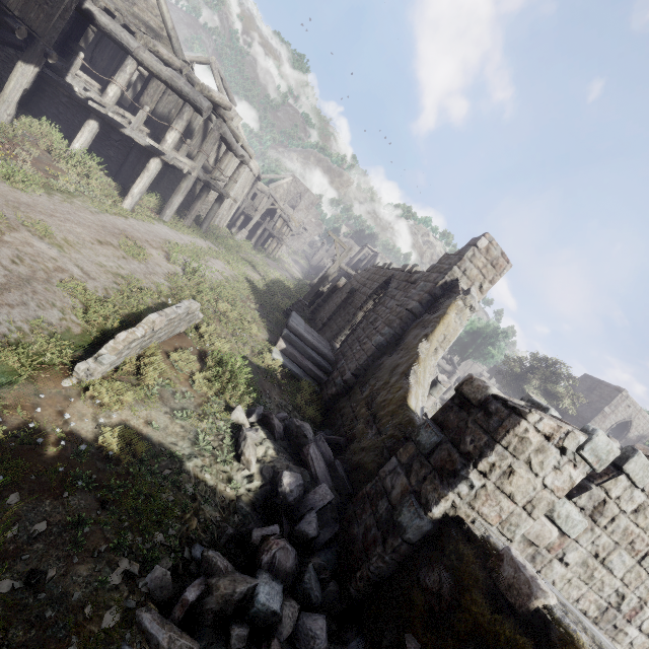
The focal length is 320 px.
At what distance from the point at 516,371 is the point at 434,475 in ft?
90.5

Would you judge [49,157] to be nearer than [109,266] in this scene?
No

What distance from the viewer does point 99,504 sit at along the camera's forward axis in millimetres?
3701

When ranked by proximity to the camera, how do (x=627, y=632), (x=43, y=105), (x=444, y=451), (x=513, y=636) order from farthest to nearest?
(x=43, y=105) > (x=627, y=632) > (x=444, y=451) > (x=513, y=636)

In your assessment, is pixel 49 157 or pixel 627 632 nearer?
pixel 627 632

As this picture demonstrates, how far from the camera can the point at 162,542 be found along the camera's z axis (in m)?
3.83

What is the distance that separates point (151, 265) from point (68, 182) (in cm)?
426

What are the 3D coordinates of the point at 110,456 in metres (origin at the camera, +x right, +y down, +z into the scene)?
(-2.75, 1.69, 4.16)

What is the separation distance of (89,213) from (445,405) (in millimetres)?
10070

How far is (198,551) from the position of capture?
4.02m

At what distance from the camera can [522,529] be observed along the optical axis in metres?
4.40

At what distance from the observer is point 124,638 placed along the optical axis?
3000 mm

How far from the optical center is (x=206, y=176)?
48.5 ft

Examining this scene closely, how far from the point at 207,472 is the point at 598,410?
36.2 metres

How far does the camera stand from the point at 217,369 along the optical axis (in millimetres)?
6992

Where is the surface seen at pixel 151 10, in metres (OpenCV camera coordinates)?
(-6.95, -12.61, 13.04)

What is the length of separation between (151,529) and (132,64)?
14.5 metres

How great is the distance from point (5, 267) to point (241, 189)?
24064 millimetres

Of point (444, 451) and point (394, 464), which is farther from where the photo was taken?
point (394, 464)

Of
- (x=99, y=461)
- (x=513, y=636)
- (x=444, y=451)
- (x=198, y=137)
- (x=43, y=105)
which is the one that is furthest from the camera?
(x=198, y=137)

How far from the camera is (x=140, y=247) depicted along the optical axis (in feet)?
30.8

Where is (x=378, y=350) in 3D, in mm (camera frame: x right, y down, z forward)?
(1603, 764, 9586)

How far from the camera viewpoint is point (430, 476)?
4578mm
